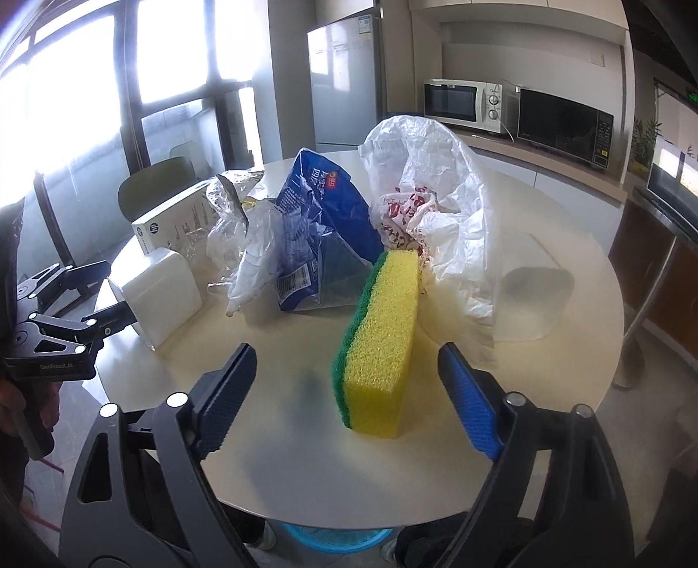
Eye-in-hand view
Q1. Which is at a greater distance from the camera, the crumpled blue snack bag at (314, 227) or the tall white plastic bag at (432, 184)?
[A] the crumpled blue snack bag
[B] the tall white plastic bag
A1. [A]

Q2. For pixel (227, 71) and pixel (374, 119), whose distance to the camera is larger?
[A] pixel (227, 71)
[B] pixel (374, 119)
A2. [A]

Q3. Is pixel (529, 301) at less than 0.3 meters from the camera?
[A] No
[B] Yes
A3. [B]

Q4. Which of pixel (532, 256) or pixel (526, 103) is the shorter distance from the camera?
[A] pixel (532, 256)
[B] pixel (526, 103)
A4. [A]

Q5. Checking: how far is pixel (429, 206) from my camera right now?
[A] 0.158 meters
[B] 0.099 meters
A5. [A]

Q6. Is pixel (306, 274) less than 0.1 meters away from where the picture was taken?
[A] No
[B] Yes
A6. [A]

